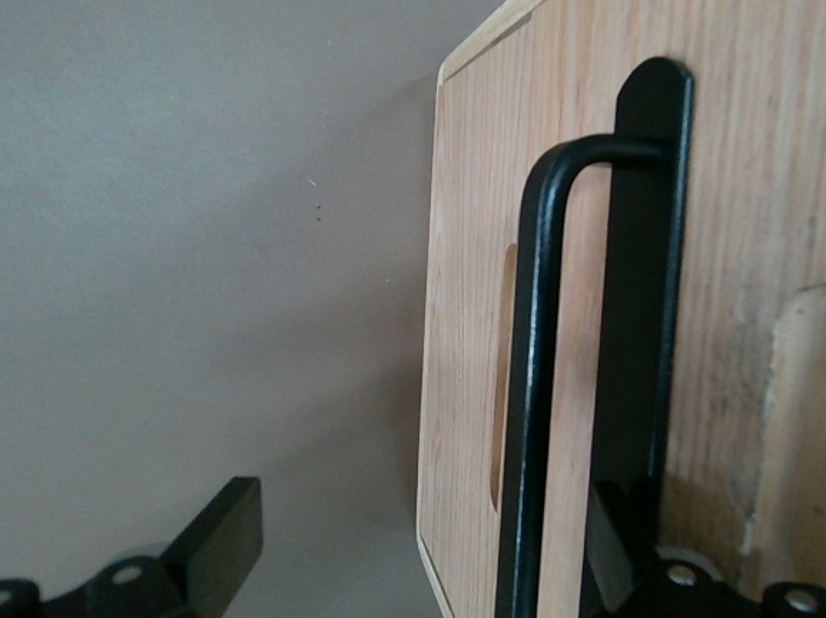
[request] what's the side-to-side gap from the fingers to the handle at (526, 389)
A) 28 mm to the right
B) 28 mm to the left
[reply] A
[request] lateral/vertical alignment correction for the drawer at (773, 148)
A) 73 mm to the right; 87 mm down
B) 73 mm to the left; 87 mm down
C) 73 mm to the left; 87 mm up
D) 73 mm to the right; 87 mm up
[reply] D
